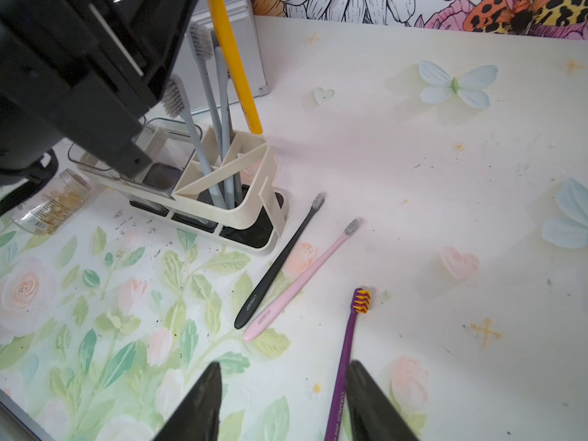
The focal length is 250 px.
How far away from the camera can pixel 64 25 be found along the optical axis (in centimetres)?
6.7

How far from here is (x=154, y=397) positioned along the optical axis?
0.259 m

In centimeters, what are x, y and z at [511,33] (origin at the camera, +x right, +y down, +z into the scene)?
(35.0, -28.1, 42.9)

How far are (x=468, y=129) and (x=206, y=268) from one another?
1.285 feet

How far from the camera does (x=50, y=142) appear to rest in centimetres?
9.7

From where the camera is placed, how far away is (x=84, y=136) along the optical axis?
0.272 feet

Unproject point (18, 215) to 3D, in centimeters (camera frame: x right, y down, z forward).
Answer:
(-38.5, -0.7, 32.7)

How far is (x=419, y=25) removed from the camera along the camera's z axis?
0.461 meters

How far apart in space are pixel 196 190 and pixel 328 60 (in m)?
0.351

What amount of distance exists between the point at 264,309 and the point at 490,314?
0.236 metres

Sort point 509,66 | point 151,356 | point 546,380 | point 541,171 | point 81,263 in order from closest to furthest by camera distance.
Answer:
point 546,380 < point 151,356 < point 541,171 < point 81,263 < point 509,66

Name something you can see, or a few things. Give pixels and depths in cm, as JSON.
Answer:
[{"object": "toothbrush holder", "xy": [253, 182], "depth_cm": 21.6}, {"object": "pale pink toothbrush", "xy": [303, 278], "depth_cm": 29.2}, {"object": "purple toothbrush", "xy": [349, 344], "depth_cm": 25.7}, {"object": "matte black toothbrush", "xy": [277, 267], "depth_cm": 29.8}, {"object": "floral-printed table", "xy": [433, 171], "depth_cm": 33.0}, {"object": "yellow plastic toothbrush", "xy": [239, 76], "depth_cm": 16.9}]

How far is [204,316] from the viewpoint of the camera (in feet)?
0.945

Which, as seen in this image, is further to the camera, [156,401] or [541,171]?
[541,171]

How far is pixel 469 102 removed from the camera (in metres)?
0.369

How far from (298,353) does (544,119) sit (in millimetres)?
418

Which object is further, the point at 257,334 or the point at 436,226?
the point at 436,226

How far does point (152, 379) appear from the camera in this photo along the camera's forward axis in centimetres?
26.6
